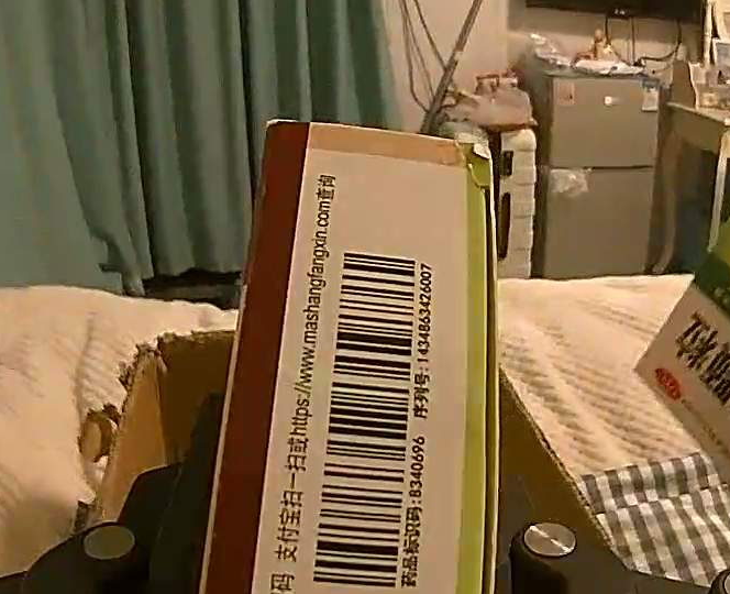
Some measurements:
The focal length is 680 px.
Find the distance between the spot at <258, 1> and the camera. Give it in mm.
Looks like 2162 mm.
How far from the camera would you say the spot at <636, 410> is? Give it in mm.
It's about 548 mm away.
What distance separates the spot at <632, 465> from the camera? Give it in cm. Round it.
Roughly 51 cm.
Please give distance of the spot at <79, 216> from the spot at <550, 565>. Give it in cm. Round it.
Approximately 195 cm.
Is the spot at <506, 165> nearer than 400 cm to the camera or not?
yes
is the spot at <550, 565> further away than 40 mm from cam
yes
